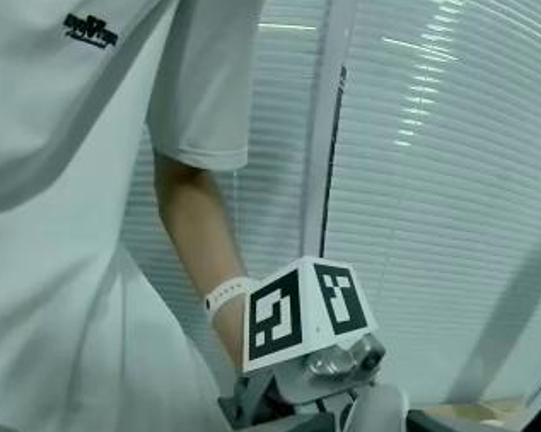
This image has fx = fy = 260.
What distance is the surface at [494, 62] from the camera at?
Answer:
Around 39.3 cm
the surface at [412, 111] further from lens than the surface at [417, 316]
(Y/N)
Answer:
N
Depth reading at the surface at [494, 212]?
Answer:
Around 46.3 cm
